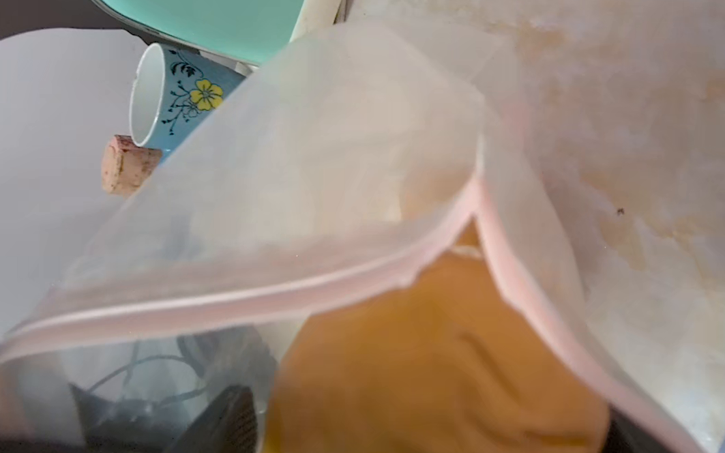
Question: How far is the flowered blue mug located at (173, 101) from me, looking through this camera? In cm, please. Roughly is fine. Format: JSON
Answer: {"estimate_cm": 37}

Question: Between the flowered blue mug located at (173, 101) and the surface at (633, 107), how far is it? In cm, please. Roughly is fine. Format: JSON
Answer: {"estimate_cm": 33}

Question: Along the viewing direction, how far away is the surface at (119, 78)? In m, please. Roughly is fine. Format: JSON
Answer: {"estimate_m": 0.51}

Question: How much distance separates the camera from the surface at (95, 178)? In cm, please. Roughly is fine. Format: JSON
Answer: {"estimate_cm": 55}

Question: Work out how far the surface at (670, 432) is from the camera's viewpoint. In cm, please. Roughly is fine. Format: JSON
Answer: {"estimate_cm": 8}

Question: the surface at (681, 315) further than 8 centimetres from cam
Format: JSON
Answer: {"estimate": true}

